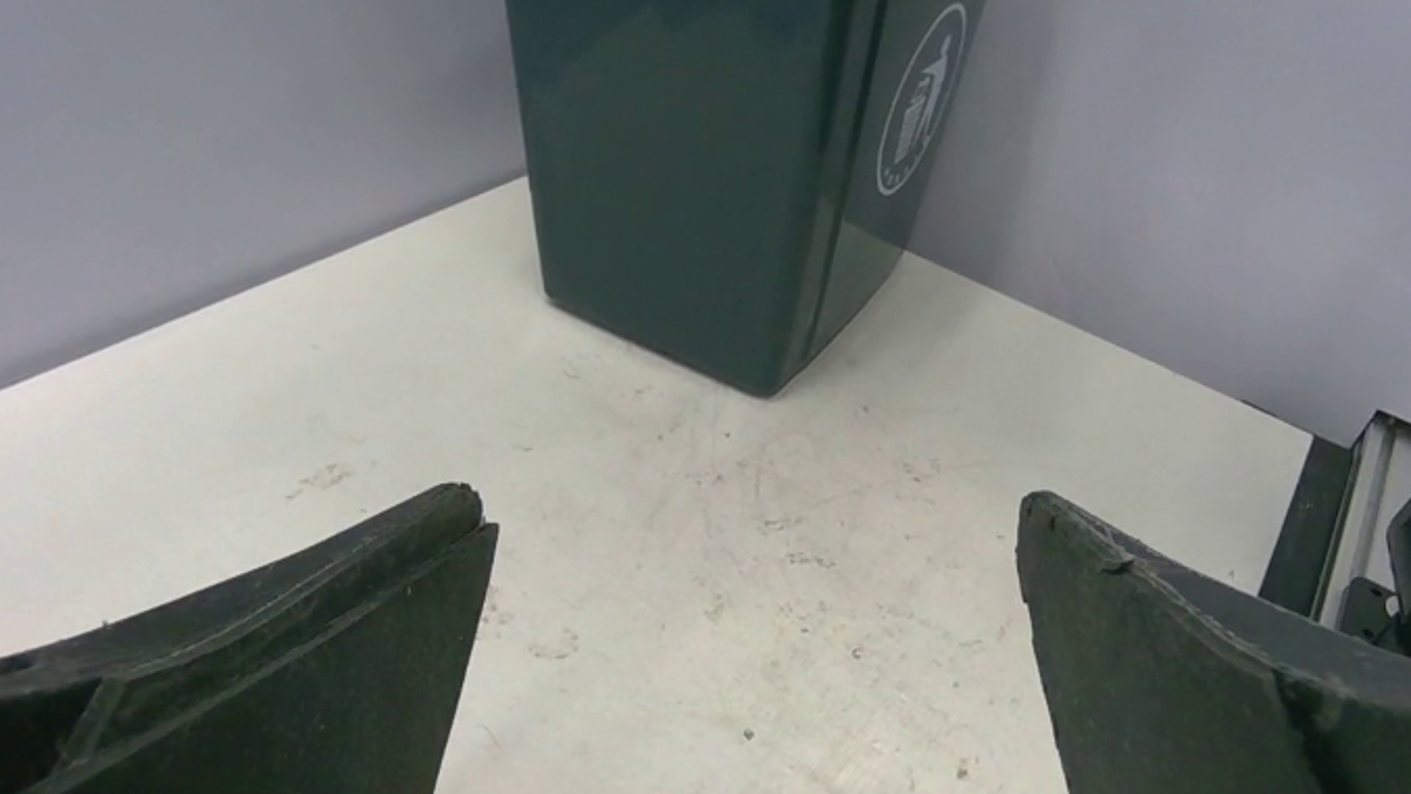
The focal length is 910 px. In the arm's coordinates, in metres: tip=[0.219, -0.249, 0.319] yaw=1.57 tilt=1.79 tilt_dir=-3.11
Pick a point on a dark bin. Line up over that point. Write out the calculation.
Dark bin: at (743, 21)
Spot straight below the gripper: below the picture
Offset right in the picture ~ -0.015 m
Offset up in the picture ~ 0.388 m
Picture right, in the arm's axes = (cos(yaw), sin(yaw)) = (cos(1.57), sin(1.57)) = (0.001, 1.000)
Picture up, in the arm's axes = (-sin(yaw), cos(yaw)) = (-1.000, 0.001)
Move = offset right * picture right + offset up * picture up = -0.015 * (0.001, 1.000) + 0.388 * (-1.000, 0.001) = (-0.388, -0.015) m
Goal = tip + move = (0.219, -0.249) + (-0.388, -0.015) = (-0.169, -0.264) m
Distance to move = sqrt((-0.388)**2 + (-0.015)**2) = 0.388 m
Lined up to begin with (within 0.02 m)? 0.388 >= 0.02, so no
